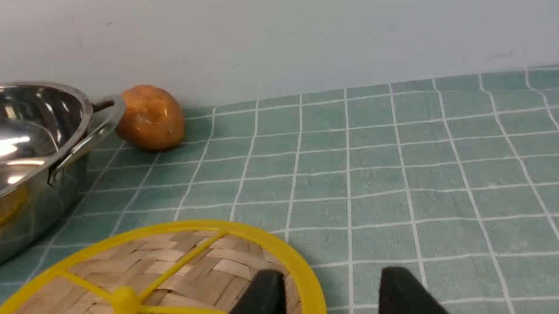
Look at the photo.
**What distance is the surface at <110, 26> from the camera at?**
579 millimeters

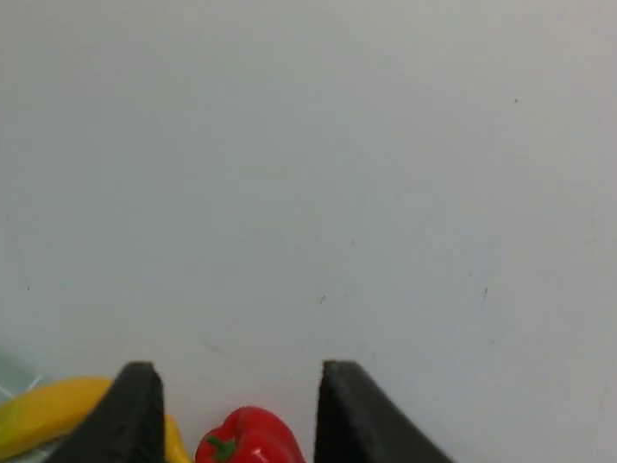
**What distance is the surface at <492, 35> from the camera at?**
549 millimeters

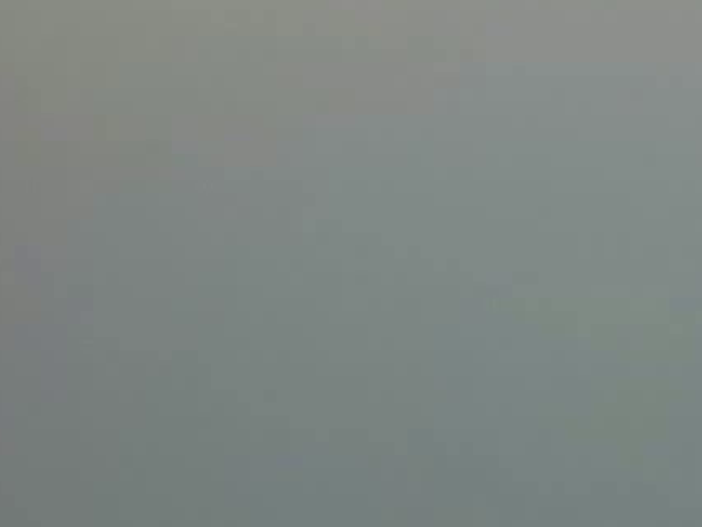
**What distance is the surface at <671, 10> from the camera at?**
522 millimeters

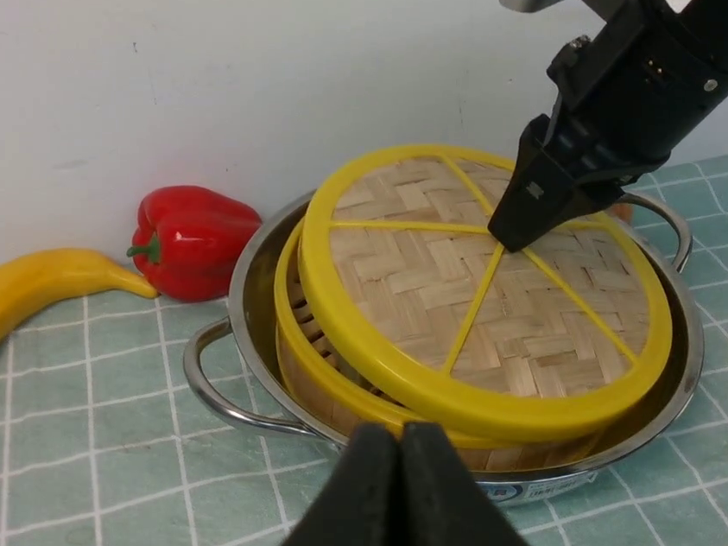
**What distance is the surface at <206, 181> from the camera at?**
569 millimeters

